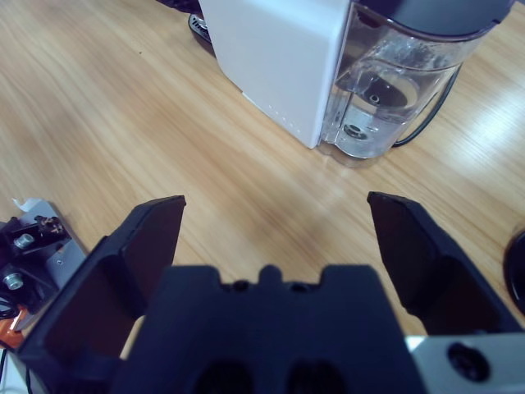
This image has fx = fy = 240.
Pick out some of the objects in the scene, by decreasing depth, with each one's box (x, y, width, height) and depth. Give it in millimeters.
- black round object: [343, 125, 25, 15], 234 mm
- white coffee machine: [161, 0, 353, 166], 185 mm
- black round object: [362, 72, 47, 36], 178 mm

